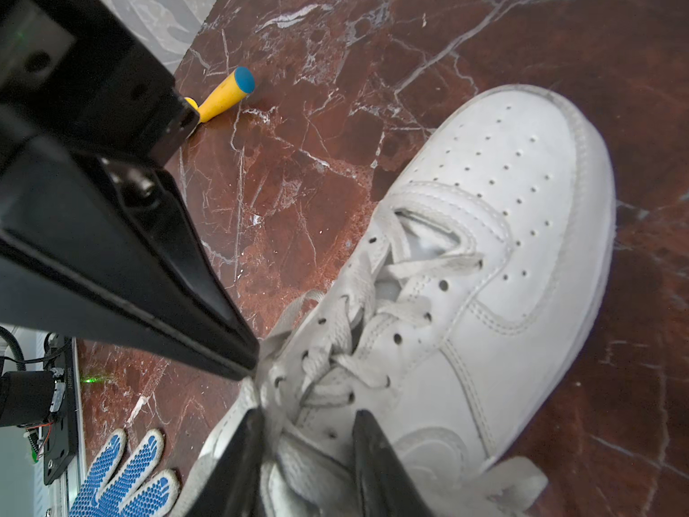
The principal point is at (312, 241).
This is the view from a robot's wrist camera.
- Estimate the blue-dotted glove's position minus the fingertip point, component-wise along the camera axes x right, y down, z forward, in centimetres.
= (-20.3, 18.7, 21.5)
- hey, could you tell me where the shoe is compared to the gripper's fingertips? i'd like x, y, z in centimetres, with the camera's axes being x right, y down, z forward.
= (5.0, -2.2, 1.3)
